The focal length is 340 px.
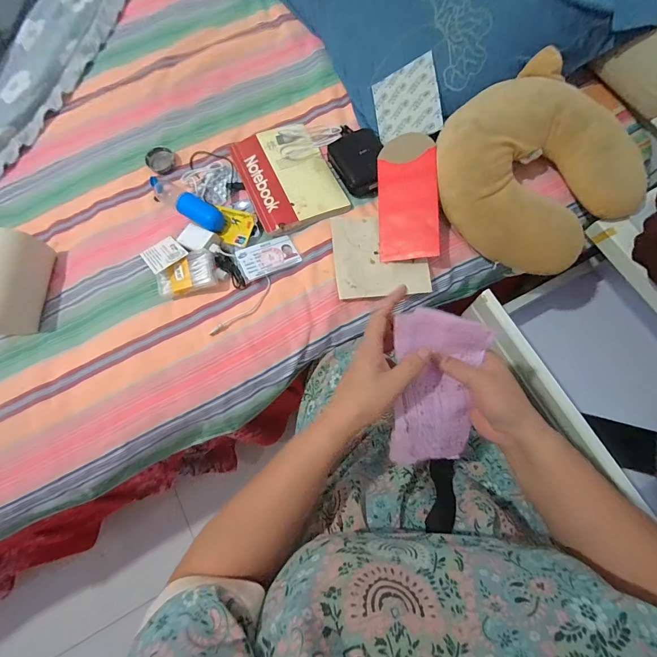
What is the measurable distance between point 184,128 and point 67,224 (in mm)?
251

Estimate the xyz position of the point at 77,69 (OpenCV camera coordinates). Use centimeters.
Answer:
(-47.5, -49.0, 64.2)

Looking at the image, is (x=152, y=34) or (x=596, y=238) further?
(x=152, y=34)

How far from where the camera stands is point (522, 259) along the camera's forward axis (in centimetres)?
49.1

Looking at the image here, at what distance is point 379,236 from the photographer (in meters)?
0.52

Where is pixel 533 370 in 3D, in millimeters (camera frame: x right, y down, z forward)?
(297, 60, 492)

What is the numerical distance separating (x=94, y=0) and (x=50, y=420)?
788mm

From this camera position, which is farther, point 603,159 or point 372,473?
point 603,159

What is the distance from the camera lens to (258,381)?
1.627 ft

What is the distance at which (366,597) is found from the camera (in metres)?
0.23

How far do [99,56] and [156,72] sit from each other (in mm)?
126

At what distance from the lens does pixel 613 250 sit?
50.5 centimetres

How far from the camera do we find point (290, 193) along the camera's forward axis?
531mm

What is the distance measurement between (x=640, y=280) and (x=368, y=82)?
52.3cm

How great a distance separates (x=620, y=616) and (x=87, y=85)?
1.00 meters

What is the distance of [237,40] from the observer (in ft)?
2.18

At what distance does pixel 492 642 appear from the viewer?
0.22m

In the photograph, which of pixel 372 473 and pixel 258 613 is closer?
pixel 258 613

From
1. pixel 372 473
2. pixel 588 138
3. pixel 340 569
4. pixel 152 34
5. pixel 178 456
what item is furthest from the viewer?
pixel 152 34

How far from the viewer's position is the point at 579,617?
9.02 inches

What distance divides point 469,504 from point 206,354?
379mm

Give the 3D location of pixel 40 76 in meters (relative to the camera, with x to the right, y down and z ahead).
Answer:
(-0.525, -0.461, 0.620)

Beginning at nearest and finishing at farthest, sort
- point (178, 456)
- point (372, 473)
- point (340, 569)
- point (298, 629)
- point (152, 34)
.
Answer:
1. point (298, 629)
2. point (340, 569)
3. point (372, 473)
4. point (178, 456)
5. point (152, 34)
